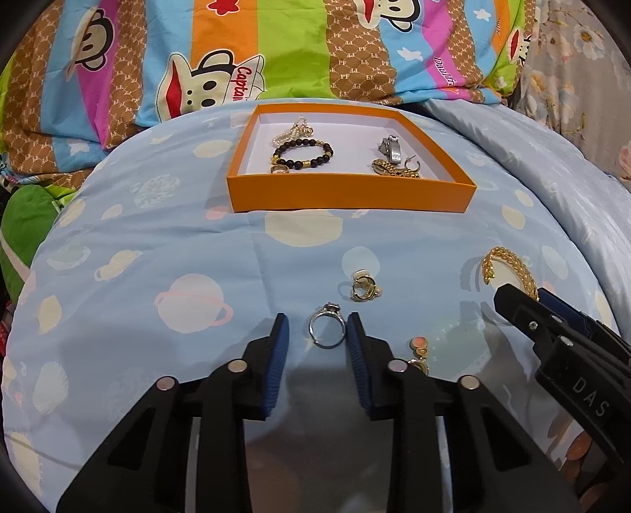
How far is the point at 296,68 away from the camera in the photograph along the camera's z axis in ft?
1.249

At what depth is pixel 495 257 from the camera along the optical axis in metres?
0.157

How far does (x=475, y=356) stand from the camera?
0.371 feet

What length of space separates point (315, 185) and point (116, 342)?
6.72 inches

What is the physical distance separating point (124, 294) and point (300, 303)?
0.122m

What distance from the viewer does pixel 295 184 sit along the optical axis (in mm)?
167

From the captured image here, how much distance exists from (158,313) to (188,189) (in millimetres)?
126

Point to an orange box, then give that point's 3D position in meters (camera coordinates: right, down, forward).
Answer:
(348, 193), at (0.025, -0.047, 0.176)

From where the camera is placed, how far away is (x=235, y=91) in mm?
376

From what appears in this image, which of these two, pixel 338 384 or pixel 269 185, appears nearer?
pixel 338 384

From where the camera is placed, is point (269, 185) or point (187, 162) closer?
point (269, 185)

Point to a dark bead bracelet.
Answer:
(303, 154)

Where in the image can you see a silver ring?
(325,329)

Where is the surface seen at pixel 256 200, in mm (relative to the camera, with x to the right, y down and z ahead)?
(-43, -41, 174)

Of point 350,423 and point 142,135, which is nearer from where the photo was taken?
point 350,423

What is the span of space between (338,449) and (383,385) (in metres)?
0.049

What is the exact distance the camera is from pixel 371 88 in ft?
1.341

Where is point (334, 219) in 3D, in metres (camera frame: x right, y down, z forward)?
(0.014, -0.027, 0.179)

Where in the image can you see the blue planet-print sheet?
[157,257]

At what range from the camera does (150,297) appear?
5.08 inches

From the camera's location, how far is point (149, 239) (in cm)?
16.0

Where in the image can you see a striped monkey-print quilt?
(197,57)

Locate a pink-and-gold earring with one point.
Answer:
[419, 348]
